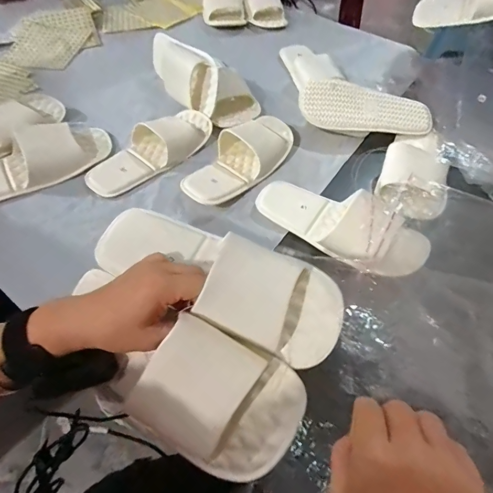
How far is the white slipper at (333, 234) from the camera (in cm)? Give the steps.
Opposite edges: (273, 181), (419, 269)
True size across the view ≈ 23.9 cm
Size in the image = sqrt((419 - 273)^2 + (269 - 181)^2) = 170 px
Focal length ≈ 340 px
Depth = focal length * true size / size in the image = 340 * 23.9 / 170 = 47.8 cm
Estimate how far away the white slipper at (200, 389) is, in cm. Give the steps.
Opposite edges: (127, 355), (287, 450)
True size across the view ≈ 16.9 cm
Size in the image = sqrt((287 - 127)^2 + (450 - 355)^2) = 186 px
Depth = focal length * true size / size in the image = 340 * 16.9 / 186 = 30.9 cm
